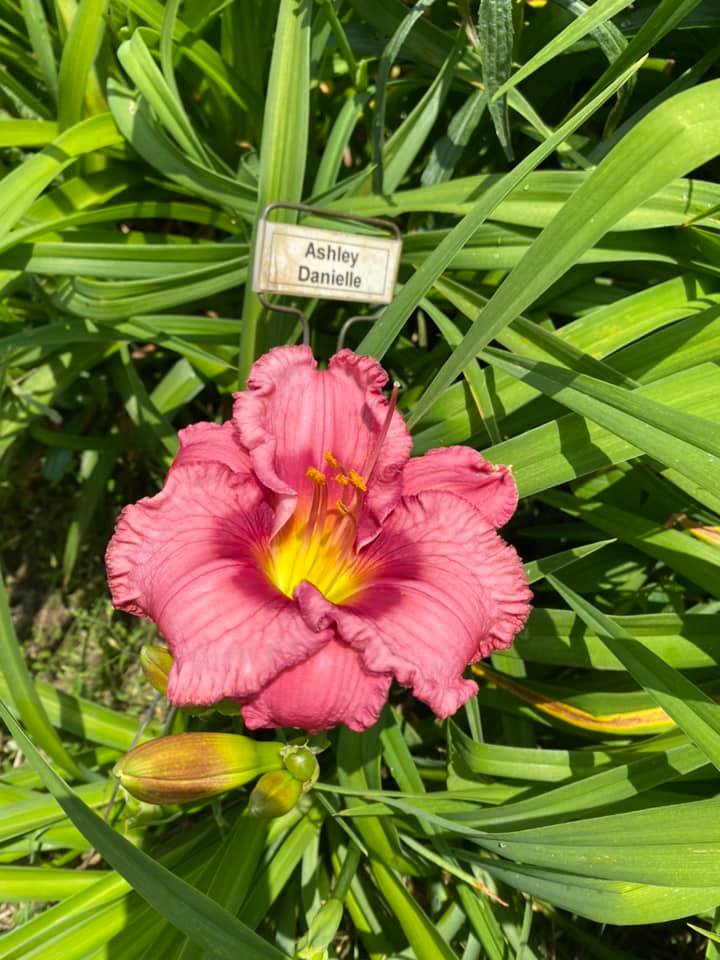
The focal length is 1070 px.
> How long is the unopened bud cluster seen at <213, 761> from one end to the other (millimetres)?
Roughly 63 millimeters.
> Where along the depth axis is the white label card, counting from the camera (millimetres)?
Roughly 445 millimeters.
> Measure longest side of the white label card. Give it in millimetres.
Roughly 58 millimeters.
